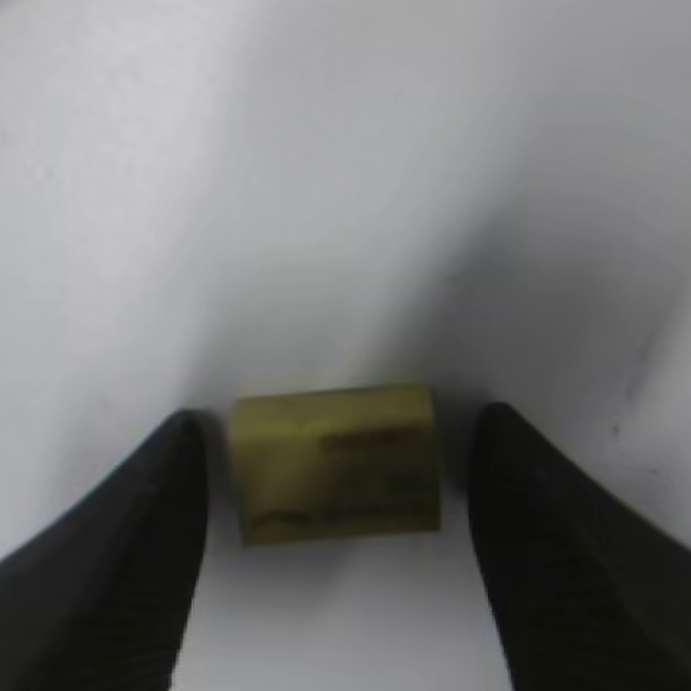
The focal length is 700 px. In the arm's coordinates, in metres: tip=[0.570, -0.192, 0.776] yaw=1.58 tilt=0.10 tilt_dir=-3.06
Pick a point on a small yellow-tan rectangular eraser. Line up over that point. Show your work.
Small yellow-tan rectangular eraser: at (337, 461)
Spot straight below the gripper: (339, 467)
Error right in the picture ≈ -0.001 m
Error up in the picture ≈ 0.009 m
Picture right, in the arm's axes = (cos(yaw), sin(yaw)) = (cos(1.58), sin(1.58)) = (-0.009, 1.000)
Picture up, in the arm's axes = (-sin(yaw), cos(yaw)) = (-1.000, -0.009)
Move = error right × picture right + error up × picture up = -0.001 × (-0.009, 1.000) + 0.009 × (-1.000, -0.009) = (-0.009, -0.001) m
New position = tip + move = (0.570, -0.192) + (-0.009, -0.001) = (0.561, -0.193) m
Length of the move = √((-0.009)² + (-0.001)²) = 0.009 m
Already lined up (within 0.02 m)? 0.009 < 0.02, so yes
